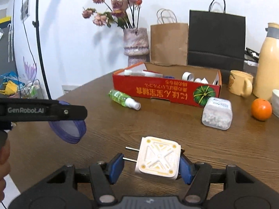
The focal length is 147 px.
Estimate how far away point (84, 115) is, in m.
0.155
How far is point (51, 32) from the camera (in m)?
0.961
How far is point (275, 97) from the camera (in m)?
0.322
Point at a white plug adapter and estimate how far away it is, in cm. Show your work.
Position in the image: (159, 159)
Edges: (138, 153), (179, 161)
Apparent size = √((179 − 138)² + (161 − 153)²) = 42 px
True size ≈ 3.5 cm
Distance = focal length × true size / apparent size = 147 × 3.5 / 42 = 12.2 cm
